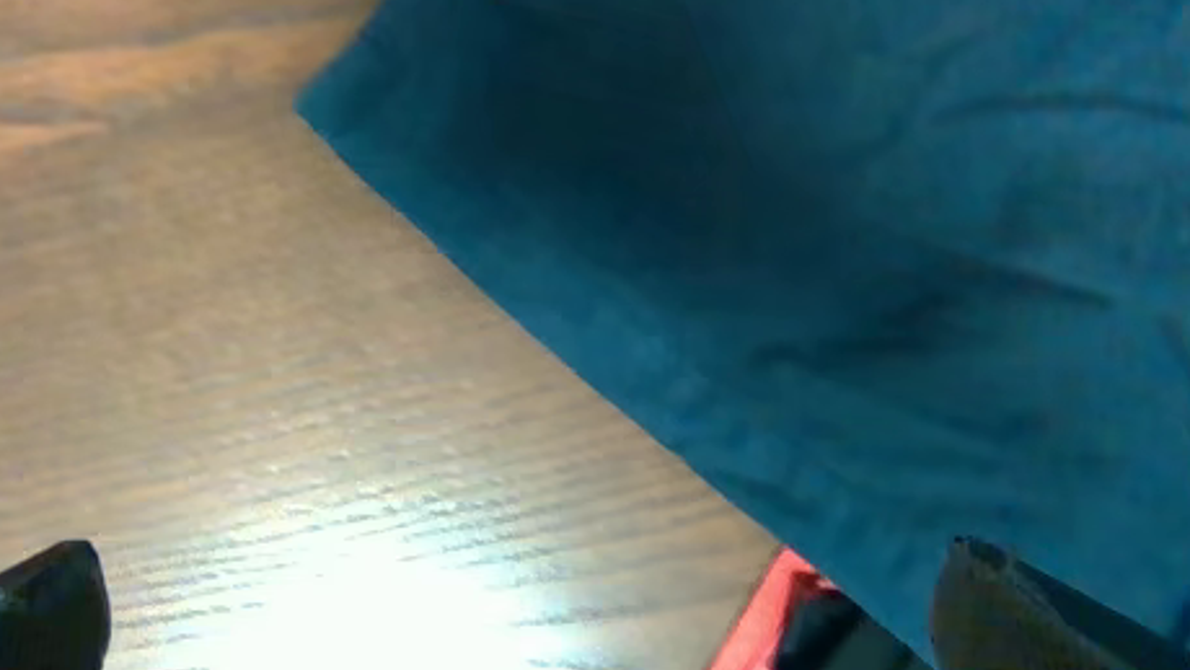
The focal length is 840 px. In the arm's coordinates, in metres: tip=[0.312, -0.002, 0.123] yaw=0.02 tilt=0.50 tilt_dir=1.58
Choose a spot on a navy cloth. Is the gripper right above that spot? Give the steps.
Navy cloth: at (857, 120)
Spot straight below the gripper: (511, 467)
Gap right in the image ≈ 0.093 m
Gap up in the image ≈ 0.095 m
Image right, in the arm's axes = (cos(yaw), sin(yaw)) = (cos(0.02), sin(0.02)) = (1.000, 0.020)
Image up, in the arm's axes = (-sin(yaw), cos(yaw)) = (-0.020, 1.000)
Move = gap right × image right + gap up × image up = 0.093 × (1.000, 0.020) + 0.095 × (-0.020, 1.000) = (0.091, 0.097) m
New position = tip + move = (0.312, -0.002) + (0.091, 0.097) = (0.403, 0.095) m
Length of the move = √(0.091² + 0.097²) = 0.133 m
Lined up (within 0.02 m)? 0.133 ≥ 0.02, so no
